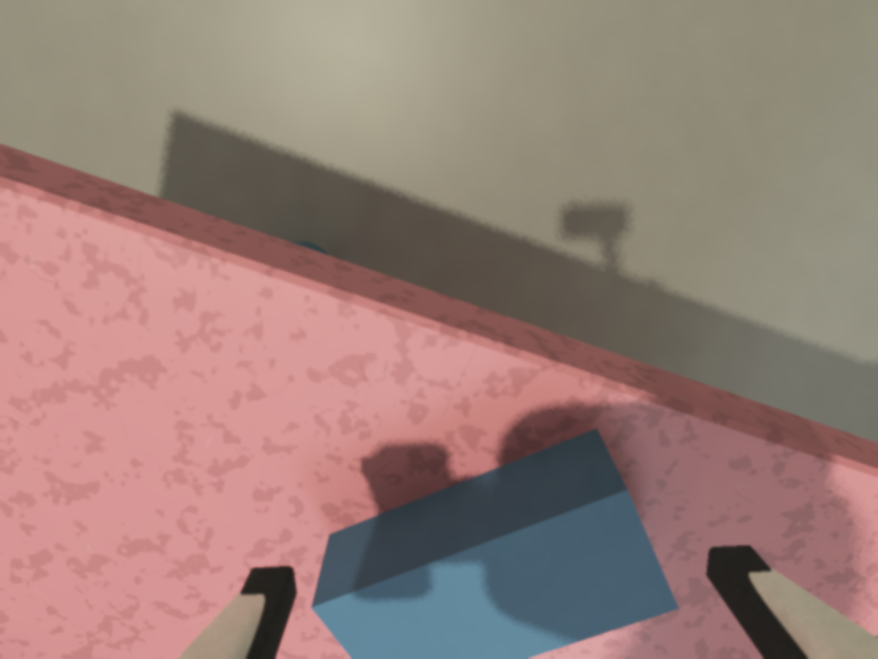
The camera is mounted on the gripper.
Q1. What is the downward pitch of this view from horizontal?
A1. 67°

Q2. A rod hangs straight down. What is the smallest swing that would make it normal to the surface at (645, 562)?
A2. 0°

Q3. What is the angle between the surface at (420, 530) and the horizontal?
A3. 90°

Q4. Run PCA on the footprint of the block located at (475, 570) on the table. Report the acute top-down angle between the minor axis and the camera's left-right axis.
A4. 65°

